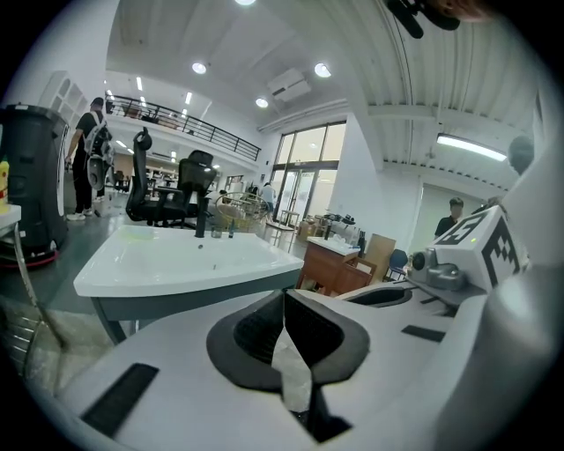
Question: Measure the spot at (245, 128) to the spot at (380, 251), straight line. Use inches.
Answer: 280.1 inches.

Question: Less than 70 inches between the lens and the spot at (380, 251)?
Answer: Nope.

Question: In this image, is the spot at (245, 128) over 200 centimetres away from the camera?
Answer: Yep.

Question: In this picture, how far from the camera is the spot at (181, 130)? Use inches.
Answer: 145.6 inches.

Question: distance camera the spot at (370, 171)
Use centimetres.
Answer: 307.5 centimetres.

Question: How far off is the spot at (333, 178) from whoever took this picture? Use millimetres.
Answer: 4100 millimetres.

